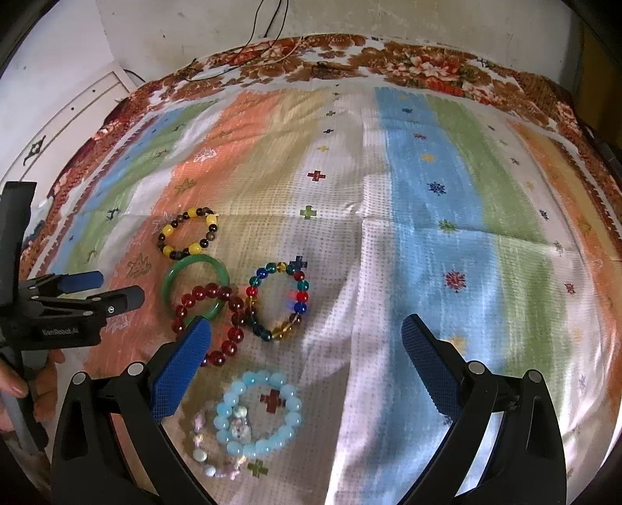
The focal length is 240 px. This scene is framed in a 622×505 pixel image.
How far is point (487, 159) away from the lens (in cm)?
27.4

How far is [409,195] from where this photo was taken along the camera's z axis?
23.7 cm

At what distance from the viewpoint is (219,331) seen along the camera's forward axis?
186 millimetres

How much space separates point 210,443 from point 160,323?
0.398 ft

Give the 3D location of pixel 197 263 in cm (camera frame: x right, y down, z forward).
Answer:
(-11.5, 0.9, 22.5)

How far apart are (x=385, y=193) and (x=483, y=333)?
6.71 inches

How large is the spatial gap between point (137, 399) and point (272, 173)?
0.274 metres

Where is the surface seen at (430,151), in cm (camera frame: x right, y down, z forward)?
(16.9, -14.4, 28.2)

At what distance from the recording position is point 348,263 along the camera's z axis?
203mm

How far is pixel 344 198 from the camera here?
242mm

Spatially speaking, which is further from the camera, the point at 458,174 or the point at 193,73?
the point at 193,73

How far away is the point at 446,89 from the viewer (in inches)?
16.60

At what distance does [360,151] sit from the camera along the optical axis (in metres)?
0.284

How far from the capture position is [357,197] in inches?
9.44

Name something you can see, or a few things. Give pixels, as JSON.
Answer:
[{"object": "pearly bracelet", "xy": [212, 455]}]

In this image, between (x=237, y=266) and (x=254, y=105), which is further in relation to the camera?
(x=254, y=105)

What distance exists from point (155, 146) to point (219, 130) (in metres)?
0.170
